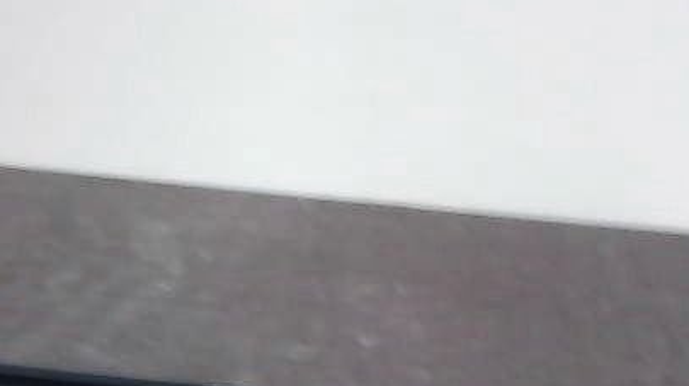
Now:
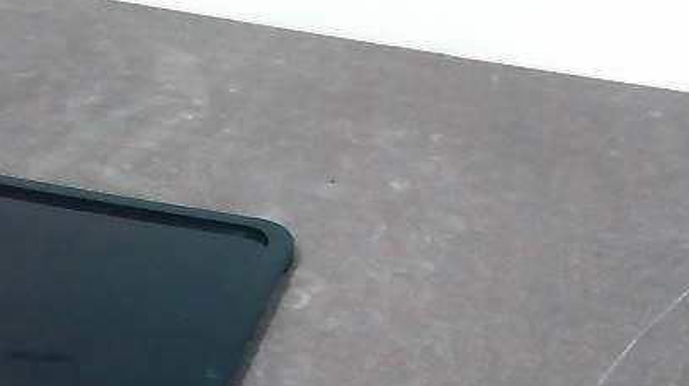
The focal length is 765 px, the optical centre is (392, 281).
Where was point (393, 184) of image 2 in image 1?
[363, 341]
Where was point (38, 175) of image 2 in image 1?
[18, 359]
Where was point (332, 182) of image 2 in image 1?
[303, 344]
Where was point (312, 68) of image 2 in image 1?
[283, 229]
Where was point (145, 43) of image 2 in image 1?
[124, 216]
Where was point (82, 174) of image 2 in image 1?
[61, 353]
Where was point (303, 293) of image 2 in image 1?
out of view
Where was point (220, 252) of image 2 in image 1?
out of view
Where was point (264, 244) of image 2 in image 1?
out of view
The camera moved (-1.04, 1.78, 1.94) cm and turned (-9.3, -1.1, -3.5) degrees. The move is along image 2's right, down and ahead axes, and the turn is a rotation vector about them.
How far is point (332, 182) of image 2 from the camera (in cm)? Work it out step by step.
Same point in image 1: (303, 344)
Lens distortion: small
Corrected for the turn = (303, 344) rotated by (9.3, 1.1, 3.5) degrees = (318, 215)
Parallax in y = 215 - 182 = 33 px
Pixels from centre = 215 - 281 = -66 px
Depth = (focal length * move down - pixels from centre * move ahead) / parallax = (765 * 1.78 - (-66) * 1.94) / 33 = (1361.7 - (-128.04)) / 33 = 1489.74 / 33 = 45.1 cm
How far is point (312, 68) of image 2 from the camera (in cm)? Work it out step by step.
Same point in image 1: (283, 229)
Lens distortion: small
Corrected for the turn = (283, 229) rotated by (9.3, 1.1, 3.5) degrees = (303, 96)
Parallax in y = 96 - 68 = 28 px
Pixels from centre = 96 - 281 = -185 px
Depth = (focal length * move down - pixels from centre * move ahead) / parallax = (765 * 1.78 - (-185) * 1.94) / 28 = (1361.7 - (-358.9)) / 28 = 1720.6 / 28 = 61.4 cm
